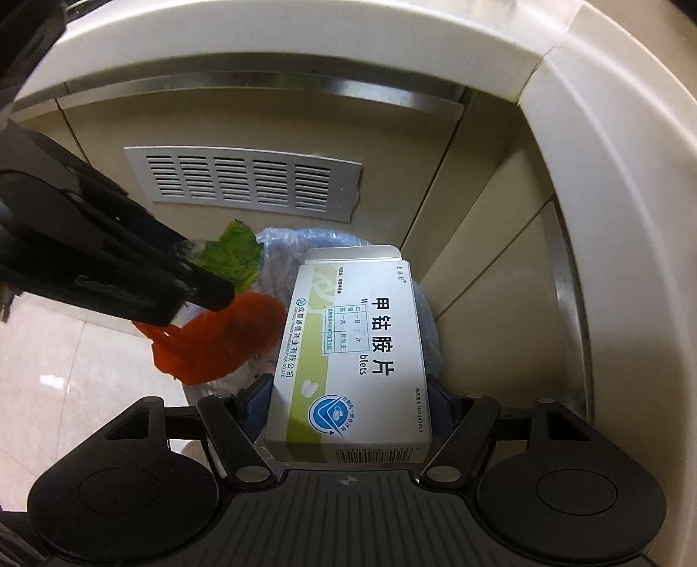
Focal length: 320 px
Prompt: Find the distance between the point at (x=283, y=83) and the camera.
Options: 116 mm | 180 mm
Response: 180 mm

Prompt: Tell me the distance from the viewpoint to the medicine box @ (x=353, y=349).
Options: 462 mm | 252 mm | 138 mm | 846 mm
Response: 138 mm

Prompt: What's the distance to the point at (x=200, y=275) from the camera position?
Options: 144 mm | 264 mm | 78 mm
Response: 144 mm

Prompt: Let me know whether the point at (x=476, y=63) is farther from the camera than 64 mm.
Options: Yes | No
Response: Yes

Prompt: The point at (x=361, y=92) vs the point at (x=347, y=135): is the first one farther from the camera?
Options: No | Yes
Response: No

